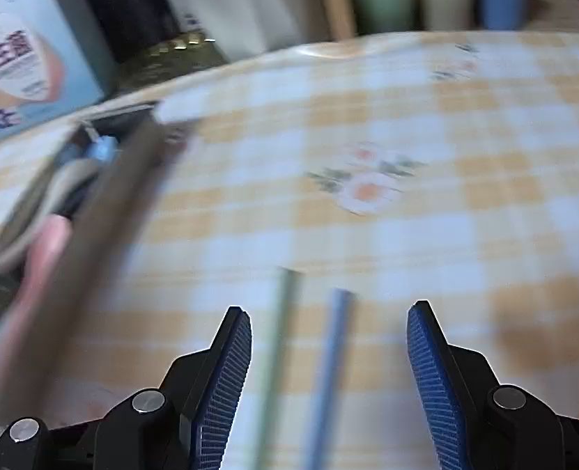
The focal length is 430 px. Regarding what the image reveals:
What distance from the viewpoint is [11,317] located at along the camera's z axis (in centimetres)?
24.6

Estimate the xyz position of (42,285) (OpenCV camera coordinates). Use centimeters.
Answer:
(-14.9, 3.2, 22.8)

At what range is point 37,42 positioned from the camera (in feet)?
1.611

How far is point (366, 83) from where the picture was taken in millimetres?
350

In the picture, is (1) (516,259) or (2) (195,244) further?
(2) (195,244)

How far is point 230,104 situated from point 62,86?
0.343m

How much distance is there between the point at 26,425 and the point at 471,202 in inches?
9.50

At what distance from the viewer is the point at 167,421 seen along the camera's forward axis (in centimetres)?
7.7

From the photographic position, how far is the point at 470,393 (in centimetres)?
7.9

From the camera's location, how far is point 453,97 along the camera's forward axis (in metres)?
0.314

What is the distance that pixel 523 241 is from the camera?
21.1cm

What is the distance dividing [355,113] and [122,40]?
0.488 meters

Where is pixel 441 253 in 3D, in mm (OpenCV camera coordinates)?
(82, 11, 222)

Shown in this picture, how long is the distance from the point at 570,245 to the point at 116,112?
0.374 metres

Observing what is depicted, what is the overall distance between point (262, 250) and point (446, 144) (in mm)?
145

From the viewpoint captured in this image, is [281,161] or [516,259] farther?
[281,161]

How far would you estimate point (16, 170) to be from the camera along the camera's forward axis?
442 millimetres

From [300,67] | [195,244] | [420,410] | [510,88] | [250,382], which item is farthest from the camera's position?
[300,67]

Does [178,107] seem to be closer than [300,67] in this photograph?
No

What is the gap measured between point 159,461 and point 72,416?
0.185 m

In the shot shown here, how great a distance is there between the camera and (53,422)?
20.9cm

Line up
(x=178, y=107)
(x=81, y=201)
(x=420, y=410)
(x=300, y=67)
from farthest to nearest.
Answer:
(x=178, y=107) → (x=300, y=67) → (x=81, y=201) → (x=420, y=410)

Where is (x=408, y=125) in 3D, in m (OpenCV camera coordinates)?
(0.087, -0.081, 0.302)
